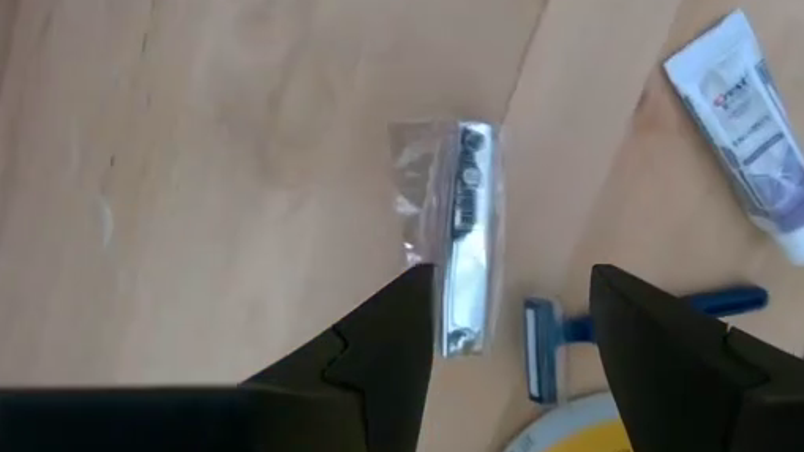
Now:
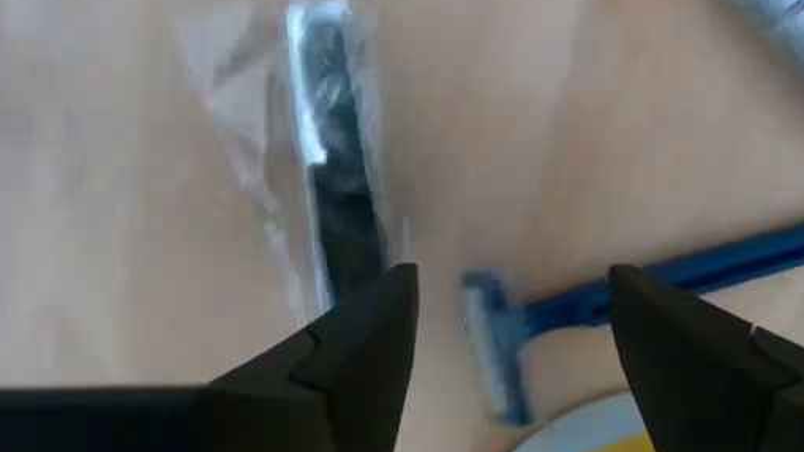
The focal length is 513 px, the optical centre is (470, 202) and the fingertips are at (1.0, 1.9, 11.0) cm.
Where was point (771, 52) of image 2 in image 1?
[730, 180]
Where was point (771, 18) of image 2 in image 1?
[735, 162]
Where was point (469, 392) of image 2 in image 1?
[517, 378]
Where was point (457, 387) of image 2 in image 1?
[507, 374]
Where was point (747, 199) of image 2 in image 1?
[699, 269]
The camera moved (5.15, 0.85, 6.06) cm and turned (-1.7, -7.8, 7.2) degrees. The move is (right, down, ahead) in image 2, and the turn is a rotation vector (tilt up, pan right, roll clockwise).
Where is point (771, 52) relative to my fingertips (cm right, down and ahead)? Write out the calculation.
Match in image 1: (730, 180)
Lens distortion: small
Without the rotation = (730, 180) rotated by (1.7, 7.8, -7.2) degrees = (819, 122)
Disparity in y = 122 − 52 = 70 px
Pixels from centre = 122 − 202 = -80 px
Depth = (focal length × move down − pixels from centre × move ahead) / disparity = (513 × 0.85 − (-80) × 6.06) / 70 = (436.05 − (-484.8)) / 70 = 920.85 / 70 = 13.2 cm
Right of the camera = (x − centre x) × depth / focal length = (771 − 470) × 13.2 / 513 = 7.7 cm
Down from the camera = (y − centre y) × depth / focal length = (52 − 202) × 13.2 / 513 = -3.9 cm
From the fingertips = (right, down, depth) − fingertips = (7.7, -3.9, 13.2) − (1.0, 1.9, 11.0) = (6.7, -5.8, 2.2) cm
Between the fingers? no
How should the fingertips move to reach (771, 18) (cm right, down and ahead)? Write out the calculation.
Match in image 1: (735, 162)
Lens distortion: small
Without the rotation = (735, 162) rotated by (1.7, 7.8, -7.2) degrees = (823, 102)
Disparity in y = 102 − 18 = 84 px
Pixels from centre = 102 − 202 = -100 px
Depth = (focal length × move down − pixels from centre × move ahead) / disparity = (513 × 0.85 − (-100) × 6.06) / 84 = (436.05 − (-606)) / 84 = 1042.05 / 84 = 12.4 cm
Right of the camera = (x − centre x) × depth / focal length = (771 − 470) × 12.4 / 513 = 7.3 cm
Down from the camera = (y − centre y) × depth / focal length = (18 − 202) × 12.4 / 513 = -4.4 cm
From the fingertips = (right, down, depth) − fingertips = (7.3, -4.4, 12.4) − (1.0, 1.9, 11.0) = (6.3, -6.3, 1.4) cm
Between the fingers? no
